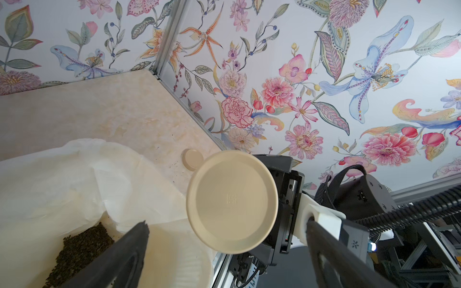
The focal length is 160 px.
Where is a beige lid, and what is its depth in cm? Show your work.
Location: (233, 198)
Edge pixels: (186, 202), (277, 202)
Apparent size = 277 - 186 = 91 px
Physical size ≈ 7.5 cm
Depth = focal length · physical size / apparent size = 160 · 7.5 / 91 = 13.2 cm
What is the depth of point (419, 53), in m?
0.416
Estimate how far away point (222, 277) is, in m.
0.499
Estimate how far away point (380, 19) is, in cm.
42.0
